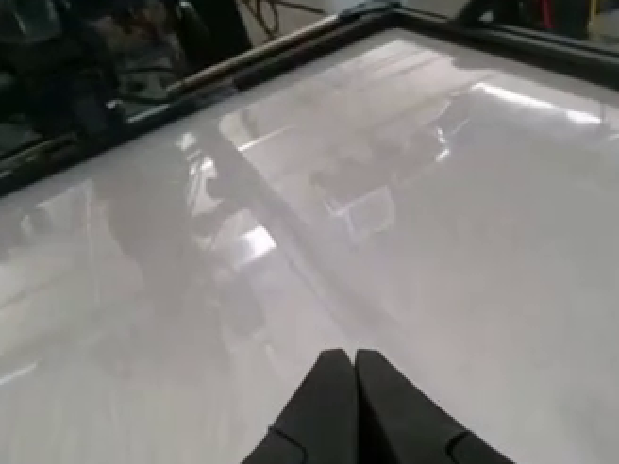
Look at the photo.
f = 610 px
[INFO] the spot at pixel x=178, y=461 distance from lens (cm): 26.9
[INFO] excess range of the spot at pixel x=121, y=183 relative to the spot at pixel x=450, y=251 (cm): 26.1
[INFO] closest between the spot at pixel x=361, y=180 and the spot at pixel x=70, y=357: spot at pixel x=70, y=357
